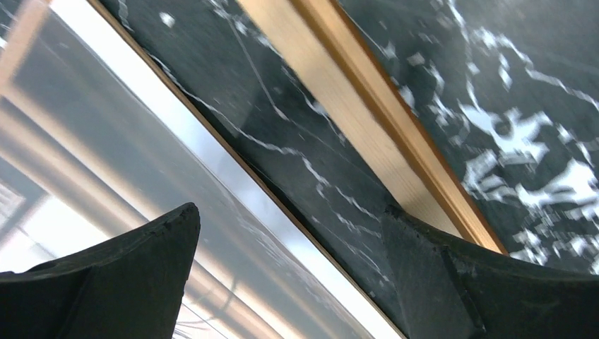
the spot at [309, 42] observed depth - 4.6 inches
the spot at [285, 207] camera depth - 6.6 inches
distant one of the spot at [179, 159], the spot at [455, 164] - The spot at [179, 159]
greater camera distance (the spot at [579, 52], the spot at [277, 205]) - The spot at [277, 205]
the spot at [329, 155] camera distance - 5.7 inches
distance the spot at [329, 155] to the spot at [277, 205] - 1.6 inches
